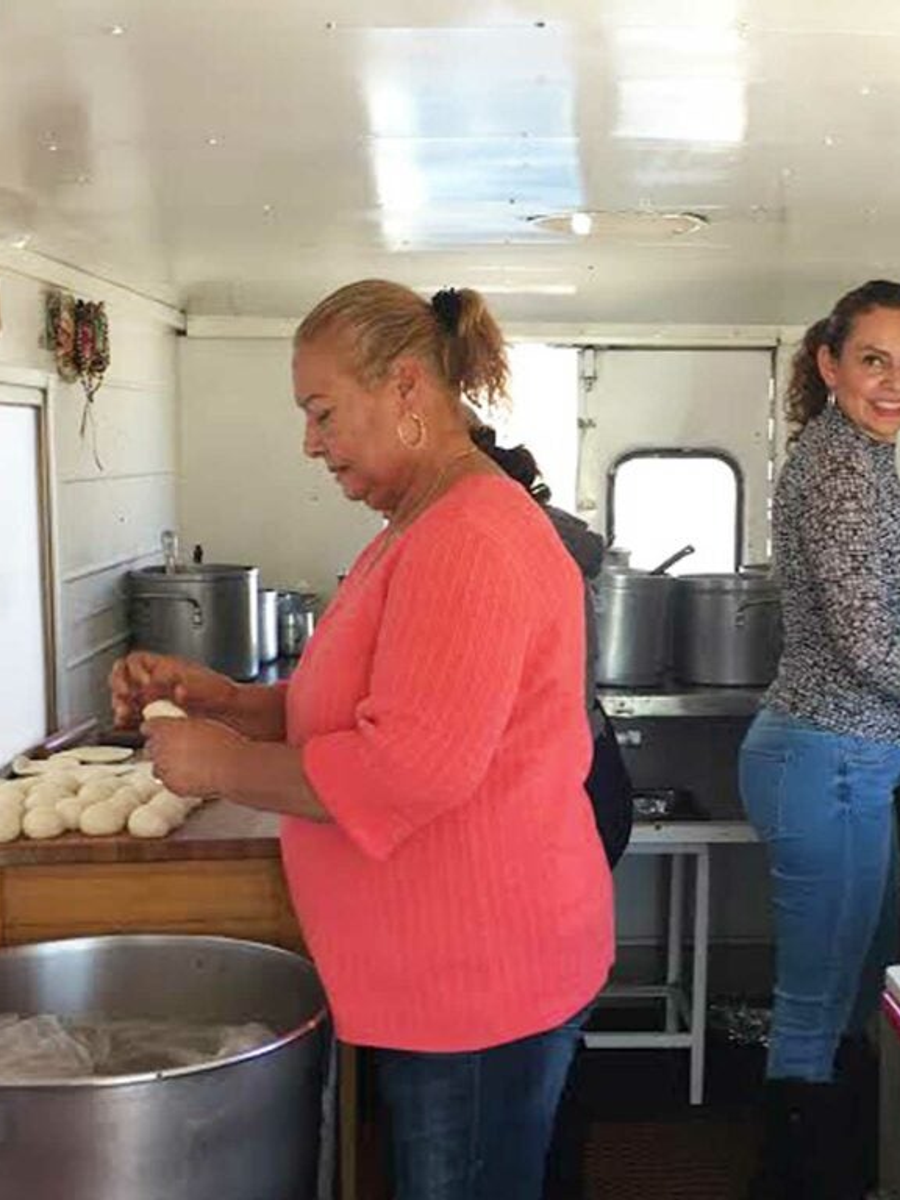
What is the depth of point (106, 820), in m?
2.31
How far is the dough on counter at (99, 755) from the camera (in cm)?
270.9
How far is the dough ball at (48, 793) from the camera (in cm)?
235.7
